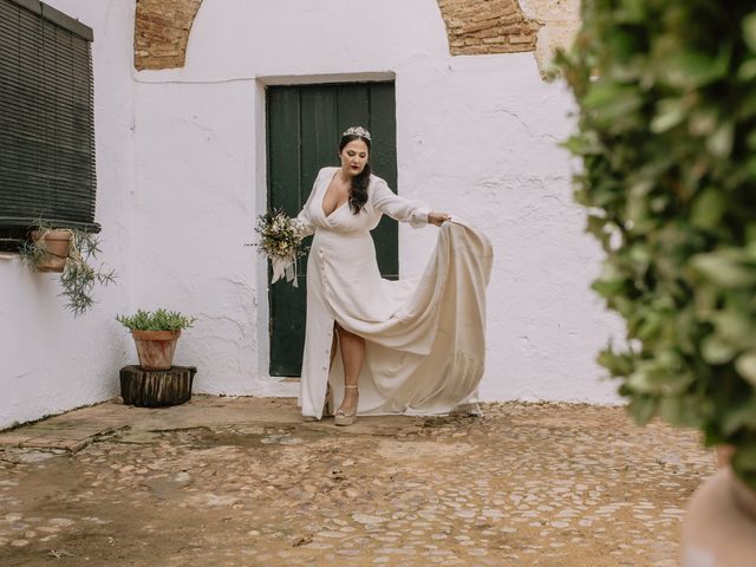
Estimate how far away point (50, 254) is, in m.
5.566
